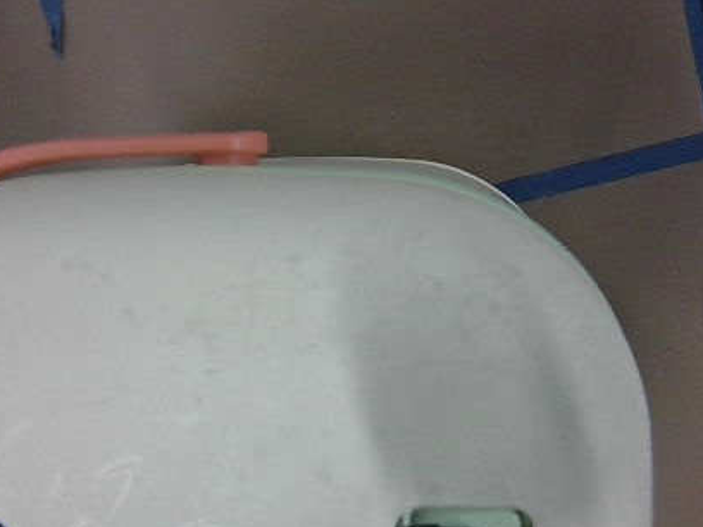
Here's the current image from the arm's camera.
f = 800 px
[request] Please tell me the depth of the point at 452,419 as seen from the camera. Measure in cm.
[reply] The depth is 14.5 cm.
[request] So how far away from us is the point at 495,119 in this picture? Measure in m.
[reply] Roughly 0.313 m from the viewpoint.
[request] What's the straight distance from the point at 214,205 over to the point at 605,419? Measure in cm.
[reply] Approximately 8.5 cm.
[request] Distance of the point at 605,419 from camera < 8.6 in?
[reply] yes
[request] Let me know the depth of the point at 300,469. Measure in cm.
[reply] 14.9 cm from the camera.
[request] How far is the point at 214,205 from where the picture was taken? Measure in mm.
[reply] Roughly 153 mm from the viewpoint.
